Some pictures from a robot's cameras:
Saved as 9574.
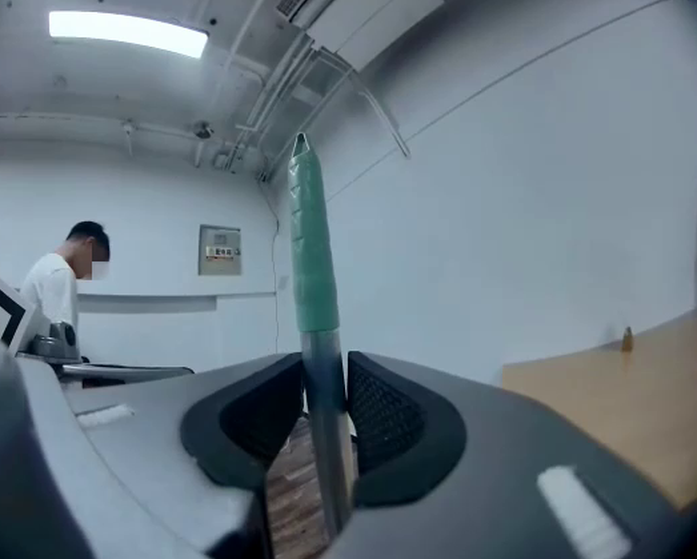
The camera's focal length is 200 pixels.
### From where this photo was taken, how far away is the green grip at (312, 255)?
0.10 m

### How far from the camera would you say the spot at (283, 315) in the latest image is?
2.13 m

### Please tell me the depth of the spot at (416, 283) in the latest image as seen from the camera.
1.19 m

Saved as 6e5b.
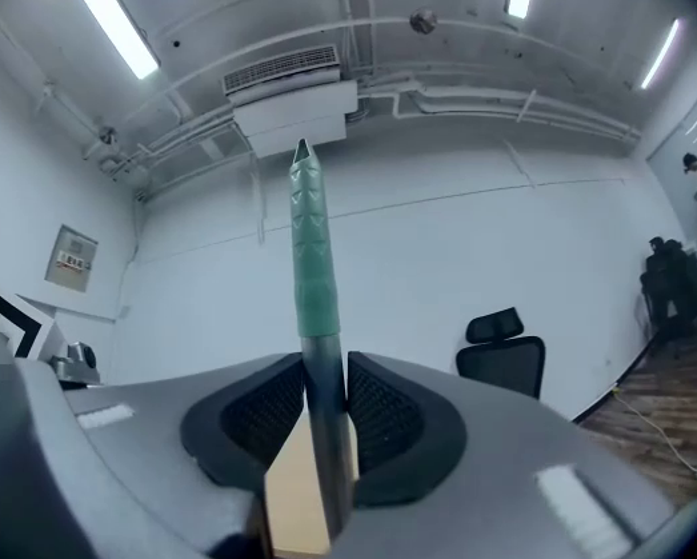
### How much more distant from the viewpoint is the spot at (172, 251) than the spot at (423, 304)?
0.21 m

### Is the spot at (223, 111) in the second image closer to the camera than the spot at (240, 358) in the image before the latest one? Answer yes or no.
yes

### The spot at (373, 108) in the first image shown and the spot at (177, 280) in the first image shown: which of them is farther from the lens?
the spot at (177, 280) in the first image shown

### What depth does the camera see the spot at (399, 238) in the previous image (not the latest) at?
1.25 m

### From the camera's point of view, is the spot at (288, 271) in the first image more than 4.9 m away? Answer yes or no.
no

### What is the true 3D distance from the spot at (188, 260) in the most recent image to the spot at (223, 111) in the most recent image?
1.42 m

